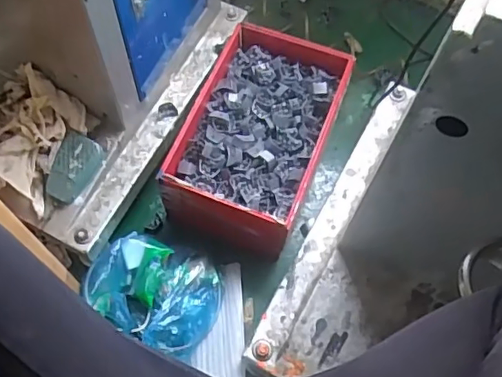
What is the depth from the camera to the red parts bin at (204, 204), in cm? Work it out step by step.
Edge pixels: (292, 35), (211, 236)
Physical size across the view ≈ 40.5 cm
Size in the image = √((292 − 211)² + (236 − 35)²) = 217 px
Focal length ≈ 540 px
Depth = focal length × physical size ÷ size in the image = 540 × 40.5 ÷ 217 = 100.8 cm
